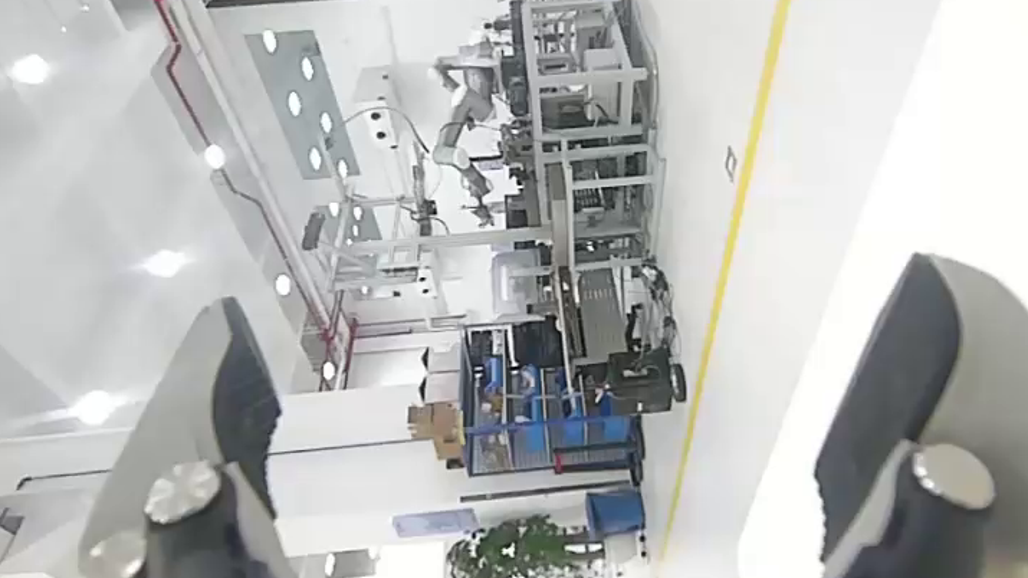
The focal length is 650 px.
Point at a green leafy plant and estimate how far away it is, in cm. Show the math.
Pixel: (512, 551)
Edge pixels: (450, 571), (568, 533)
Size in the image = √((568 − 450)² + (571 − 533)²) = 124 px
Actual size ≈ 117.4 cm
Depth = focal length × actual size / size in the image = 650 × 117.4 / 124 = 615.4 cm
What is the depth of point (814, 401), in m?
0.562
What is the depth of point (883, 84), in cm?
165.3
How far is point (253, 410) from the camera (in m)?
0.104
